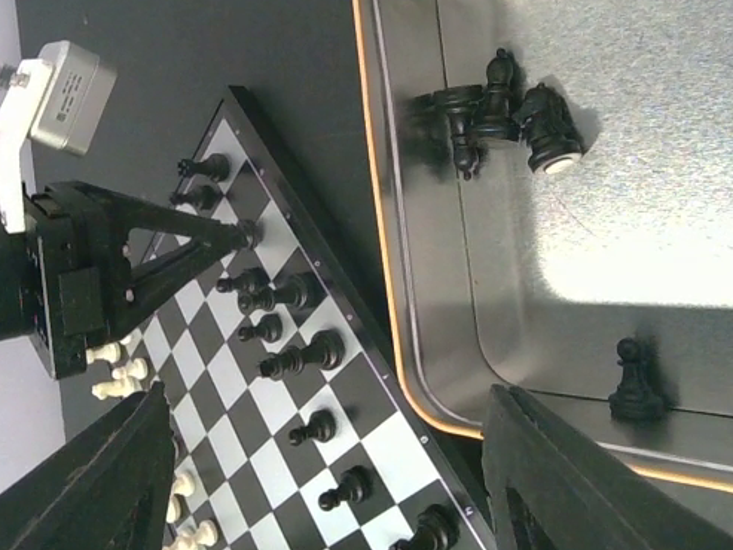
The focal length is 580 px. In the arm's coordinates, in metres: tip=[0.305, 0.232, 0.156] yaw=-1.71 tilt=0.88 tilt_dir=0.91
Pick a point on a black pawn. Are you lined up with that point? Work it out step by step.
Black pawn: at (354, 489)
Going straight down, the gripper lands at: (638, 296)
Gap right in the picture: about -0.114 m
Gap up in the picture: about -0.106 m
Picture right, in the arm's axes = (cos(yaw), sin(yaw)) = (cos(-1.71), sin(-1.71)) = (-0.139, -0.990)
Picture up, in the arm's axes = (-sin(yaw), cos(yaw)) = (0.990, -0.139)
Move = gap right * picture right + gap up * picture up = -0.114 * (-0.139, -0.990) + (-0.106) * (0.990, -0.139) = (-0.089, 0.128) m
Goal = tip + move = (0.305, 0.232) + (-0.089, 0.128) = (0.216, 0.360) m
Length of the move = sqrt((-0.089)^2 + 0.128^2) = 0.156 m
Lined up (within 0.02 m)? 0.156 >= 0.02, so no
